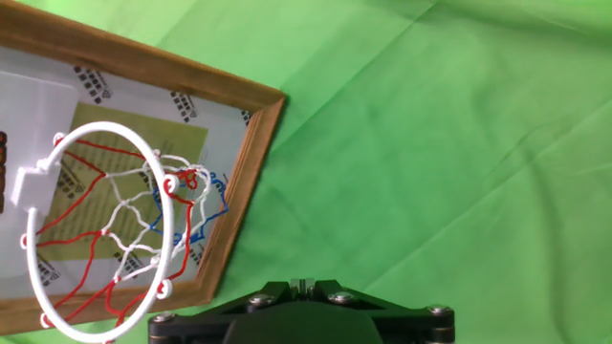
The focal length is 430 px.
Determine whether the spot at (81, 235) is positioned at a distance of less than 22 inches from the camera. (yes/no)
Yes.
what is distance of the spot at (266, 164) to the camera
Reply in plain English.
About 19.0 inches from the camera.
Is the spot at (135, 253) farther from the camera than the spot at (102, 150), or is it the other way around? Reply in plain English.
It would be the spot at (135, 253).
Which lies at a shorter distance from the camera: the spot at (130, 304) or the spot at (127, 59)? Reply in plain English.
The spot at (127, 59), I think.
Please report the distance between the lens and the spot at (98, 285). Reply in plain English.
It's roughly 15.5 inches from the lens.
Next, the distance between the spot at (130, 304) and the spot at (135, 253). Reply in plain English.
Approximately 1.9 inches.
